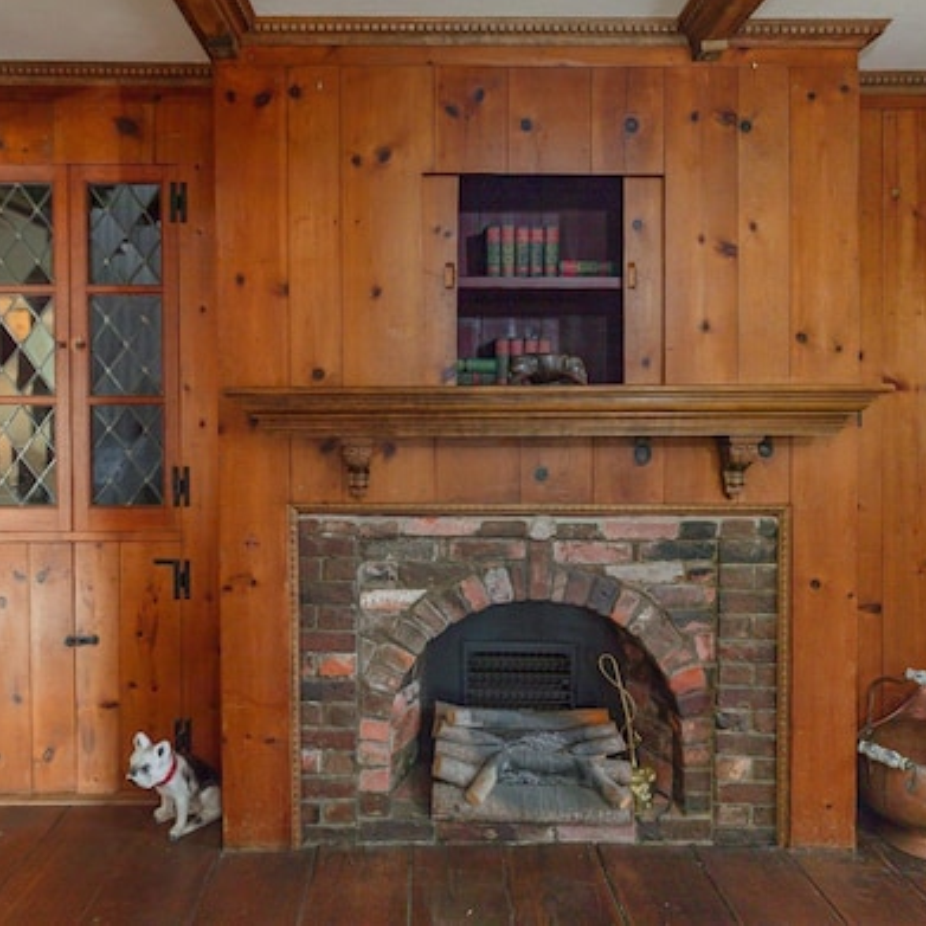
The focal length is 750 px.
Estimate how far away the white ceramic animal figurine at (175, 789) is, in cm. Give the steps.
Endpoints: (139, 731), (203, 828)
True size ~ 34.1 cm
Size in pixels = sqrt((203 - 139)**2 + (828 - 731)**2) = 116 px
Depth = focal length * true size / size in pixels = 750 * 34.1 / 116 = 220.5 cm
